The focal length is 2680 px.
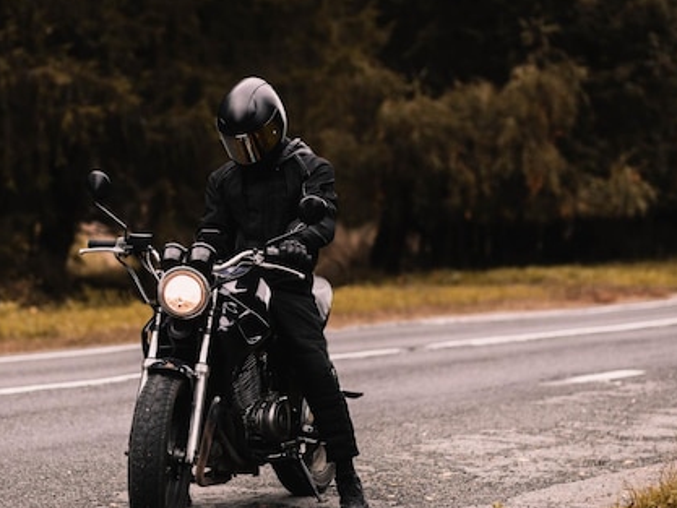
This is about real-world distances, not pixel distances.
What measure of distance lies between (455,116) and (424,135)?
3.58 ft

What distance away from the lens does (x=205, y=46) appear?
54185mm

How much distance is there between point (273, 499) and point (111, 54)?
36304 mm

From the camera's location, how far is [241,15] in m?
56.0

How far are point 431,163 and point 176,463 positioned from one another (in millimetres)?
41883

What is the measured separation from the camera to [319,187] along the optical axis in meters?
12.4

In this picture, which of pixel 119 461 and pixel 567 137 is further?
pixel 567 137

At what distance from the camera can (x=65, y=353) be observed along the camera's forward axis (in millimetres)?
28099

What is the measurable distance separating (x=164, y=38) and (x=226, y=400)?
4192cm

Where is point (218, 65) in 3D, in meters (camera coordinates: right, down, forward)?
(-2.43, -3.80, 54.04)

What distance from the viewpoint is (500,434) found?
17.1 m

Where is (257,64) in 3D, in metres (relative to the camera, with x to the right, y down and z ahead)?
(-1.69, -3.95, 55.68)

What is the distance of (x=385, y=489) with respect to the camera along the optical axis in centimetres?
1370

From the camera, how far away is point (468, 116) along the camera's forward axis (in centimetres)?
5408

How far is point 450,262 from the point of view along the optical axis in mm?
64031

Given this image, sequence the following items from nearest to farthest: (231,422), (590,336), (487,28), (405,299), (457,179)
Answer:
(231,422) < (590,336) < (405,299) < (457,179) < (487,28)

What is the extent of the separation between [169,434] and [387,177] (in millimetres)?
44429

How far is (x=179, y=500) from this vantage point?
11.6m

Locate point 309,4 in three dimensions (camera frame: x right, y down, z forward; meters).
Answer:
(-0.62, -5.33, 57.14)

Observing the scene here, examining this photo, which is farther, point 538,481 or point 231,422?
point 538,481

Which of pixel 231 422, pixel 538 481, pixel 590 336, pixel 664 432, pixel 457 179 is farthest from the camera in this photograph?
pixel 457 179

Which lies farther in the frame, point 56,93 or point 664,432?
point 56,93

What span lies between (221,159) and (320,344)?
3994 centimetres
